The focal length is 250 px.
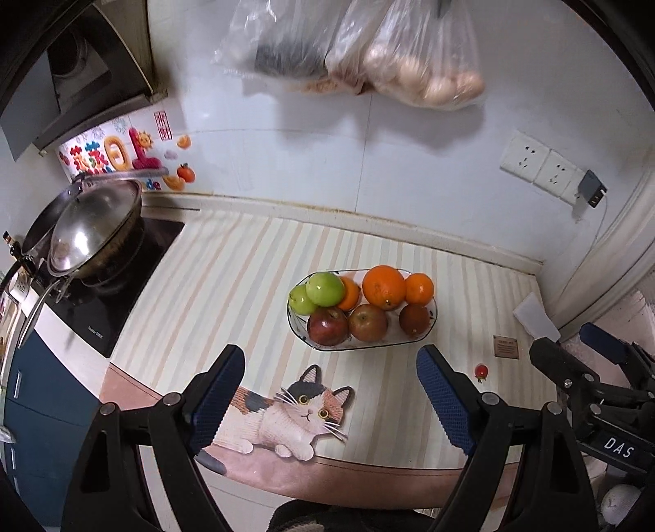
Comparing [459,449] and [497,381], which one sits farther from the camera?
[497,381]

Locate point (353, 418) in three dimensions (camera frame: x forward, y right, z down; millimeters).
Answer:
(355, 39, 225)

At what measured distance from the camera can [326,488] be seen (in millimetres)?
284

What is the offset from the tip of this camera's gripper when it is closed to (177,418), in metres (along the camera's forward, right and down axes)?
(-0.068, -0.050, 0.012)

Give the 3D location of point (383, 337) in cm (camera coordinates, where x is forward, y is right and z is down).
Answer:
(39.8, 8.9, 9.8)

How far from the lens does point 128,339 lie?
0.394m

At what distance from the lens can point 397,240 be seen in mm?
579

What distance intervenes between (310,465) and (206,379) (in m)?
0.335

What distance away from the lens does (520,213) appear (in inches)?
16.92

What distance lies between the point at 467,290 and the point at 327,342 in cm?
34.3

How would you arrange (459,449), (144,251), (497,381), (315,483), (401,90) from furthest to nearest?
(144,251), (497,381), (459,449), (315,483), (401,90)

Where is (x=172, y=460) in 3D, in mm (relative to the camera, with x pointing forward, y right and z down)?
(44, -42, 49)

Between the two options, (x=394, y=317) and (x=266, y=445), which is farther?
(x=394, y=317)

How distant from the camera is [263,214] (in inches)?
23.62

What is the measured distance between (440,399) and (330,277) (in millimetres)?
305

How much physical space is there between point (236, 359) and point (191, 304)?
42.5 centimetres

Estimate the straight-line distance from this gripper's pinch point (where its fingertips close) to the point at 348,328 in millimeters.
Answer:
273

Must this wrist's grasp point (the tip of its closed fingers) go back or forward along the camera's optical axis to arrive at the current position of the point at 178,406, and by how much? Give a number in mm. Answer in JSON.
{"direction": "back", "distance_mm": 65}

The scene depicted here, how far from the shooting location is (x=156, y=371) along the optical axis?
36.8cm

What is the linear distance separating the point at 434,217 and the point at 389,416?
1.367ft

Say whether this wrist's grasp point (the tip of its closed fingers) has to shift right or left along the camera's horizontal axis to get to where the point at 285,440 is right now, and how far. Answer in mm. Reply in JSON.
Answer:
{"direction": "left", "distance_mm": 67}

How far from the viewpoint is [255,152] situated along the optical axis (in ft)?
1.529

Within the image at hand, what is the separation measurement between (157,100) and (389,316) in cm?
61.7

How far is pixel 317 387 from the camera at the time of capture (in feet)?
1.259

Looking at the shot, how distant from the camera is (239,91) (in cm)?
35.1

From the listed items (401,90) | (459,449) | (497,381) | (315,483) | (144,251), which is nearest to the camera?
(401,90)

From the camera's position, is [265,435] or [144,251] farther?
[144,251]
